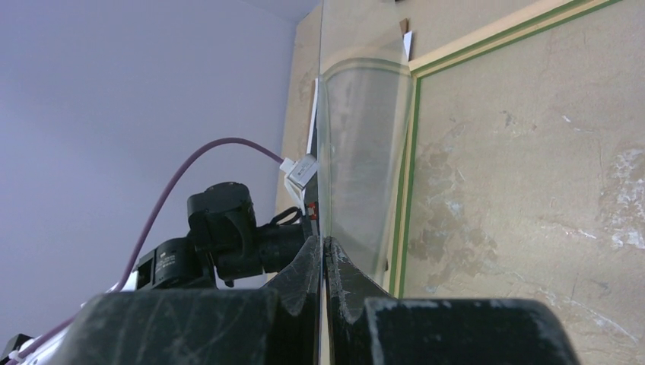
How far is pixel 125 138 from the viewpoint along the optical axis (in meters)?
0.72

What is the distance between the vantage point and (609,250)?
0.805ft

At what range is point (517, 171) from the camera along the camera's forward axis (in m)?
0.31

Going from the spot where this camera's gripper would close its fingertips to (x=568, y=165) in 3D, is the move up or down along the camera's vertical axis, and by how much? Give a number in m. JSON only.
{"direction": "up", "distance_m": 0.044}

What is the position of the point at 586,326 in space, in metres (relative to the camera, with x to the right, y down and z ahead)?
(0.199, 0.108, 0.252)

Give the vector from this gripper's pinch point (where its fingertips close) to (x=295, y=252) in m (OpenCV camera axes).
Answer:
(-0.038, 0.052, 0.247)

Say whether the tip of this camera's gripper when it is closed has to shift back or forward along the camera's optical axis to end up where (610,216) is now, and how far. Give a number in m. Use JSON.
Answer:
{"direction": "forward", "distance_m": 0.099}

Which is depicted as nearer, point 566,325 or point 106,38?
point 566,325

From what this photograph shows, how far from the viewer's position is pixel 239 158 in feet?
2.74

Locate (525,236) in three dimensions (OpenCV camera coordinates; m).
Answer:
(0.181, 0.046, 0.300)

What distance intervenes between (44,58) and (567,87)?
0.87m

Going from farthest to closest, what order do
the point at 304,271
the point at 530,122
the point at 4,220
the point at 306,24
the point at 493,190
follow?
the point at 306,24 → the point at 4,220 → the point at 493,190 → the point at 530,122 → the point at 304,271

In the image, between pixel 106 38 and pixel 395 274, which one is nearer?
pixel 395 274

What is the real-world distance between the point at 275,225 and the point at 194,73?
1.800 feet

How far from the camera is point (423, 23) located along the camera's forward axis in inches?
17.79

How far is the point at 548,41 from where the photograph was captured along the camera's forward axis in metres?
0.30

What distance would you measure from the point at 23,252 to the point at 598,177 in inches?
35.44

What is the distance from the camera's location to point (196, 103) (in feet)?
2.58

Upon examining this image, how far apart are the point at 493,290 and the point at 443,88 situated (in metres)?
0.24

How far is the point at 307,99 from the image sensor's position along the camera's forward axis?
0.76 m

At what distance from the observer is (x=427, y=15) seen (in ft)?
1.47

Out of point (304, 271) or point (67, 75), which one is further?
point (67, 75)

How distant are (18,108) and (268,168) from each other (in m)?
0.51

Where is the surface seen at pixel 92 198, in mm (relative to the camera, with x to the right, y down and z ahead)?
(-497, 23, 688)

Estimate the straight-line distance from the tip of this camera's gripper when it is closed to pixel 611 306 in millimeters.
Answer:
238

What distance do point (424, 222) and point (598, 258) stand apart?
7.19 inches

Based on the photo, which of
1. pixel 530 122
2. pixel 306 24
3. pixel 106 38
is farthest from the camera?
pixel 306 24
